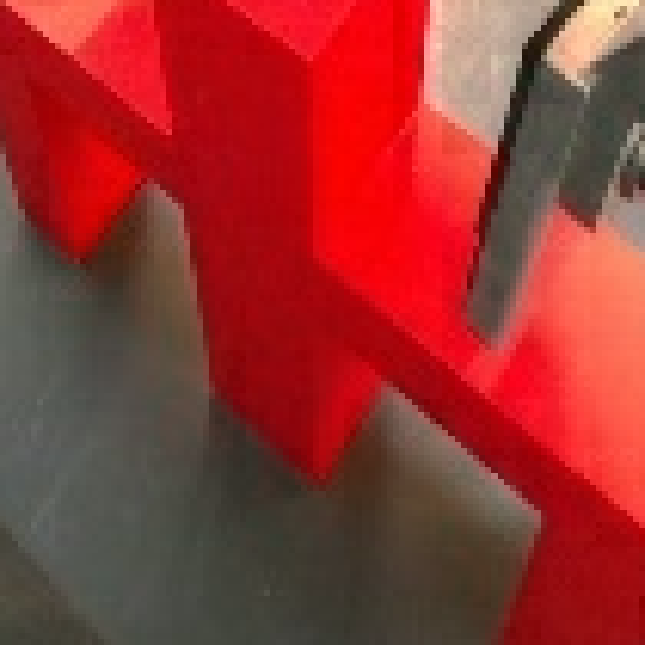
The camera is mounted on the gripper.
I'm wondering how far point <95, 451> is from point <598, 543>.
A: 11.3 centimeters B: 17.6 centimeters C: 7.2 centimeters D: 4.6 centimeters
A

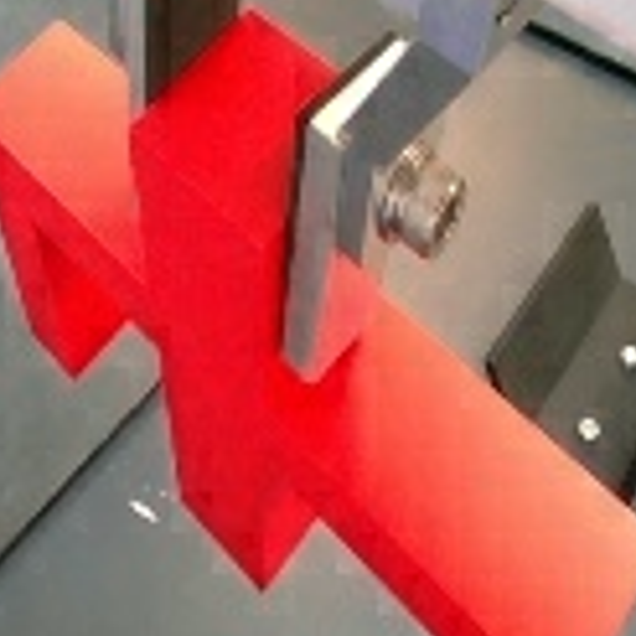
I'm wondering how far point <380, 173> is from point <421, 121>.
0.8 centimeters

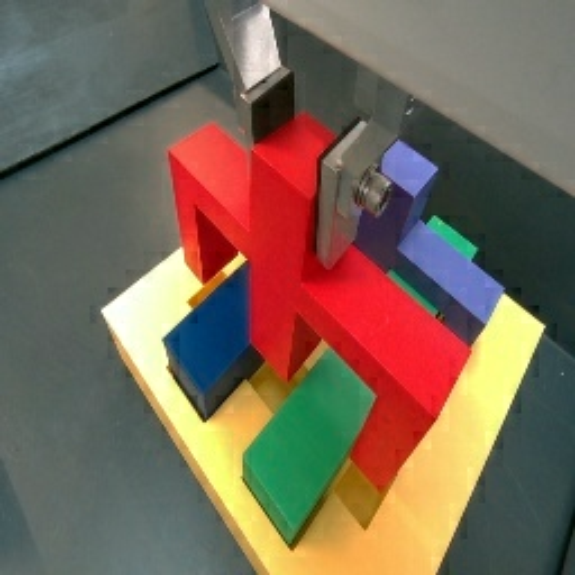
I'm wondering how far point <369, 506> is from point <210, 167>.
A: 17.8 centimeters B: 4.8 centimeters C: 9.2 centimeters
A

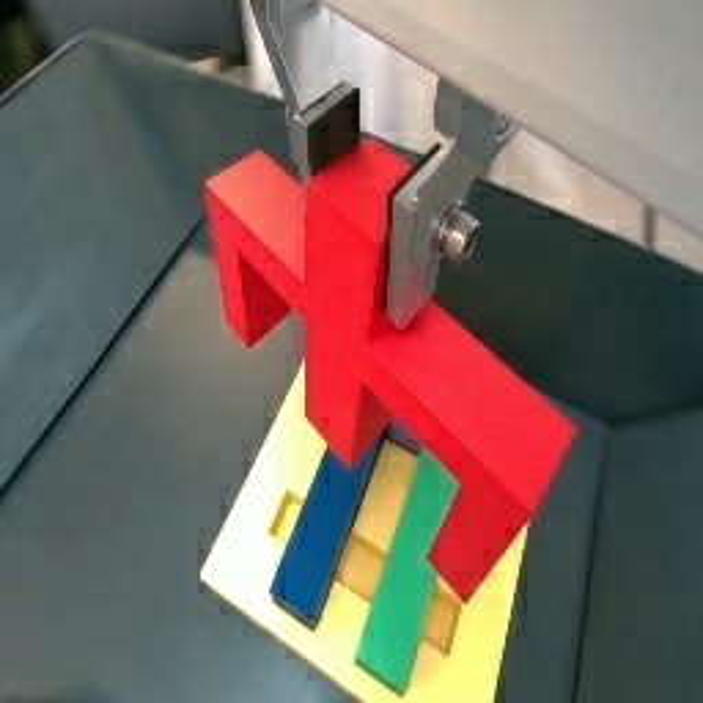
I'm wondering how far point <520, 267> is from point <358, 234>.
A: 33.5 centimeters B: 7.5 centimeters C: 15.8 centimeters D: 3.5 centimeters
A

